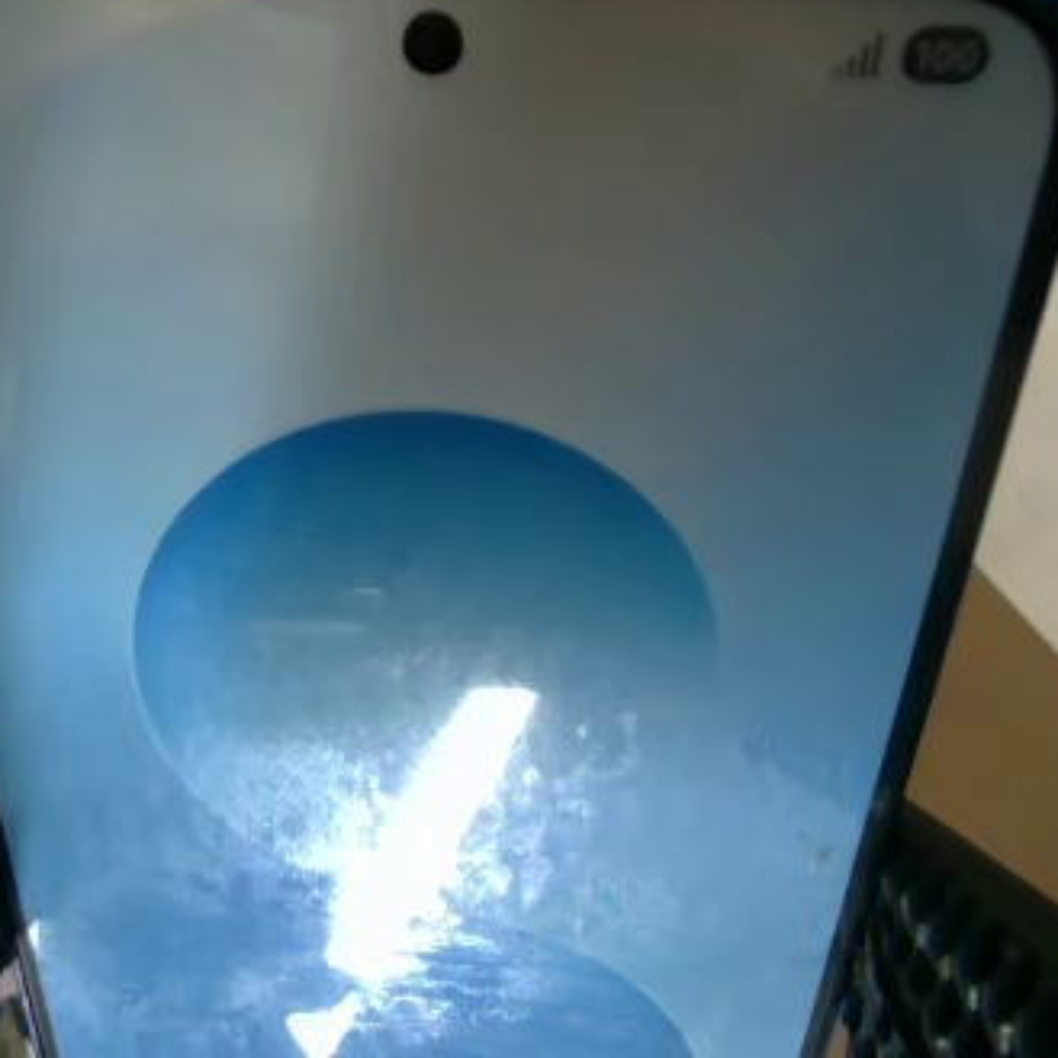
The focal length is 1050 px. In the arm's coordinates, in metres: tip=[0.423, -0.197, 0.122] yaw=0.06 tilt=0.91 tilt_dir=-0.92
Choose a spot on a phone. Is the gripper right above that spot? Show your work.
Phone: pixel (448, 281)
Where the gripper would land: (430, 849)
Offset right in the image ≈ 0.020 m
Offset up in the image ≈ 0.044 m
Image right, in the arm's axes = (cos(yaw), sin(yaw)) = (cos(0.06), sin(0.06)) = (0.998, 0.060)
Image up, in the arm's axes = (-sin(yaw), cos(yaw)) = (-0.060, 0.998)
Move = offset right × image right + offset up × image up = 0.020 × (0.998, 0.060) + 0.044 × (-0.060, 0.998) = (0.017, 0.045) m
Target = tip + move = (0.423, -0.197) + (0.017, 0.045) = (0.440, -0.152) m
Distance to move = √(0.017² + 0.045²) = 0.048 m
Lined up (within 0.02 m)? 0.048 ≥ 0.02, so no
